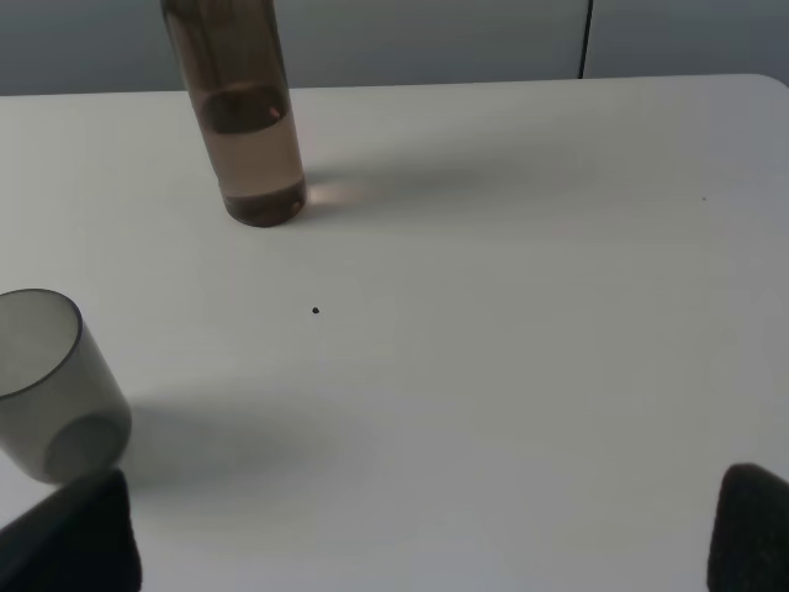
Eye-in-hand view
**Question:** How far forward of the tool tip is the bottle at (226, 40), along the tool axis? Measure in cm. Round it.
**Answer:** 38

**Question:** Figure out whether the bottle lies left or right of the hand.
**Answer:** left

